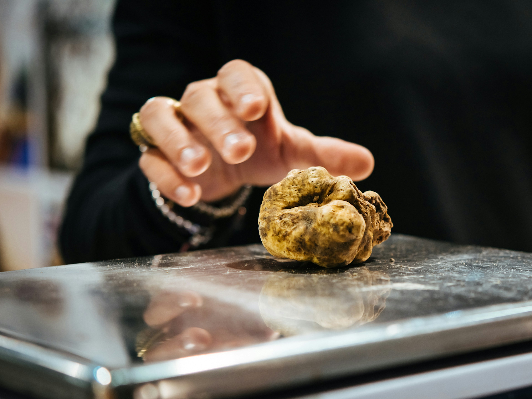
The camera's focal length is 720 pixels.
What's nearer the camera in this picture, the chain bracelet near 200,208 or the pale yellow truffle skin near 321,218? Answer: Closer: the pale yellow truffle skin
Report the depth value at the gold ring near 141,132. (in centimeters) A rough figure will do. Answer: Its depth is about 44 centimeters.
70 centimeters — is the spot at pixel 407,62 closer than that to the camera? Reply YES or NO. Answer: YES
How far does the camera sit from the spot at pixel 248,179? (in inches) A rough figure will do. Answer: Roughly 19 inches.
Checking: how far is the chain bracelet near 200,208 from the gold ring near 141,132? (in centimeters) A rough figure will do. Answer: It's about 7 centimeters.
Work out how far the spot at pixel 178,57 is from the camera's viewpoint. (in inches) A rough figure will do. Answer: It's 23 inches away.
